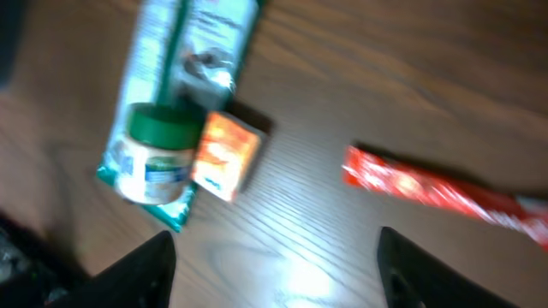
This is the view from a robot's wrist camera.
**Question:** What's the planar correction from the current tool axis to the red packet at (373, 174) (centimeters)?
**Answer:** Right by 8.3 cm, down by 4.0 cm

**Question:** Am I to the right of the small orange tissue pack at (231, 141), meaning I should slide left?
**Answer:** Yep

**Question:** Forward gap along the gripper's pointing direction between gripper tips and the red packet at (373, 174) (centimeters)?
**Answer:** Approximately 12.9 cm

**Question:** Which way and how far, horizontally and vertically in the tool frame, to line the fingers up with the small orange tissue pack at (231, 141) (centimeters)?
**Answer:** Left by 3.8 cm, down by 2.6 cm

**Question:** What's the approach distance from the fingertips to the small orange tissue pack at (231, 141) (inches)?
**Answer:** Approximately 6.5 in

